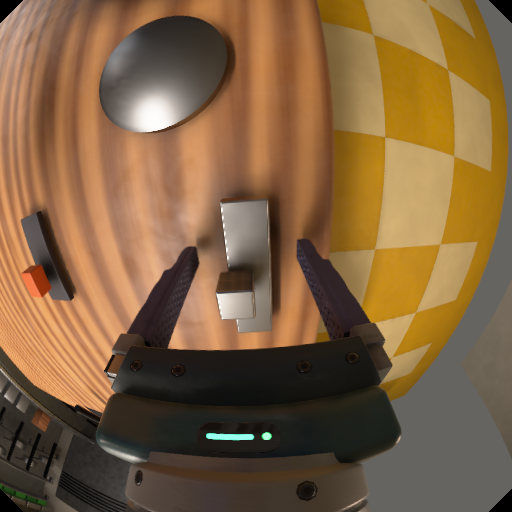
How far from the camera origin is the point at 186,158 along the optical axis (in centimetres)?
14.5

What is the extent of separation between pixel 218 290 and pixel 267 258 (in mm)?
48

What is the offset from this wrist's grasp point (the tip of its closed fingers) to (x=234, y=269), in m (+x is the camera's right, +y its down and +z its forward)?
(-0.010, 0.014, -0.003)

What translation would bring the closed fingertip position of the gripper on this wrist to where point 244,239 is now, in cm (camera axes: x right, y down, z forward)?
(-0.1, -0.9, -1.4)

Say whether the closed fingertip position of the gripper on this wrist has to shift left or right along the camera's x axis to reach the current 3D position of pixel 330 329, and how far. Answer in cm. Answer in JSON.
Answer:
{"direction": "right", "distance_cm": 4.3}

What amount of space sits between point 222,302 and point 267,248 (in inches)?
2.08

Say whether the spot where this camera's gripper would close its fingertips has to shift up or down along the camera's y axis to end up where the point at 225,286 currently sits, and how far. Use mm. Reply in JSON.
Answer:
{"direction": "down", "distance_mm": 24}

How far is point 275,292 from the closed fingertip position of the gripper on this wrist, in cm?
6.0

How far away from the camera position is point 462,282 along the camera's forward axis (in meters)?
1.409

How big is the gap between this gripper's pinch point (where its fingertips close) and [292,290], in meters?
0.068

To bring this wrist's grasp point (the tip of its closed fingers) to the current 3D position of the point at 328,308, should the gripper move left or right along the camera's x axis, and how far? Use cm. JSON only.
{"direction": "right", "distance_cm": 4.3}

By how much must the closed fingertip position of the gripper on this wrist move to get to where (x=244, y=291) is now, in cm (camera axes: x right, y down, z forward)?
(0.0, 2.7, -3.4)

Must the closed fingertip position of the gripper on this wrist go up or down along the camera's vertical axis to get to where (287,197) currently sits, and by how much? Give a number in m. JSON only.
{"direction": "up", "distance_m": 0.044}

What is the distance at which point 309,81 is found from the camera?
0.390 feet

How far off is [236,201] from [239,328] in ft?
0.399

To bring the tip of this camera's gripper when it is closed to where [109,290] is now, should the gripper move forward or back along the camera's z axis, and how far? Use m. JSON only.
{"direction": "forward", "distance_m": 0.031}

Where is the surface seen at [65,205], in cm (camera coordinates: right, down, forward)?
(-20.2, -5.3, 15.1)

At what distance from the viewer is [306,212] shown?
0.553ft

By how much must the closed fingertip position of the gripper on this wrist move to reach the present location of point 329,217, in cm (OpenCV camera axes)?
(7.2, -3.0, 0.5)

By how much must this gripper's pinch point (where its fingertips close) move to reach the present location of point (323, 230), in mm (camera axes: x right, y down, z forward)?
(67, -19, 9)
